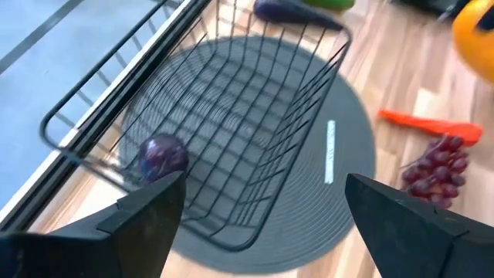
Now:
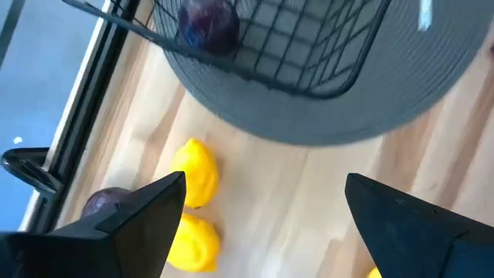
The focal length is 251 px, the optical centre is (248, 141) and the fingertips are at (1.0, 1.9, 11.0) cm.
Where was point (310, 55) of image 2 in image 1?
[242, 193]
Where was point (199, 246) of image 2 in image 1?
out of view
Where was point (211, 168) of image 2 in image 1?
out of view
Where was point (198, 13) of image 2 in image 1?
[155, 153]
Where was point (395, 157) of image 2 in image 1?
out of view
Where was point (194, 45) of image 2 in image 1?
[147, 176]
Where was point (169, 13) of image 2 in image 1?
[134, 141]
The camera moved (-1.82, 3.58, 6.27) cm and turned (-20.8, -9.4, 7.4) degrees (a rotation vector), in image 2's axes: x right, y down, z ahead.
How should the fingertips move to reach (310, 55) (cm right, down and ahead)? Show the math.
Same point in image 1: (242, 193)
Lens distortion: small
Corrected for the turn = (242, 193) rotated by (20.8, 9.4, -7.4) degrees = (284, 99)
Disparity in y = 99 - 55 = 44 px
Pixels from centre = 99 - 141 = -42 px
Depth = (focal length * move down - pixels from centre * move ahead) / disparity = (251 * 3.58 - (-42) * 6.27) / 44 = (898.58 - (-263.34)) / 44 = 1161.92 / 44 = 26.4 cm
Right of the camera = (x - centre x) * depth / focal length = (310 - 248) * 26.4 / 251 = 6.5 cm
Down from the camera = (y - centre y) * depth / focal length = (55 - 141) * 26.4 / 251 = -9.0 cm
Offset = (right, down, depth) - fingertips = (6.5, -9.0, 26.4) - (1.0, 1.9, 11.0) = (5.5, -10.9, 15.4) cm
Is that point where the fingertips would close? no
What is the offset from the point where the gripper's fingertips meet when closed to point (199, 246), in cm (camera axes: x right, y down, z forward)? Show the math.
Same point in image 1: out of view, so can't triangulate
Depth: about 24.5 cm
Right of the camera: about -4.8 cm
Down from the camera: about 10.4 cm
Offset = (right, down, depth) - fingertips = (-4.8, 10.4, 24.5) - (1.0, 1.9, 11.0) = (-5.8, 8.5, 13.5) cm
Is that point where the fingertips would close? no
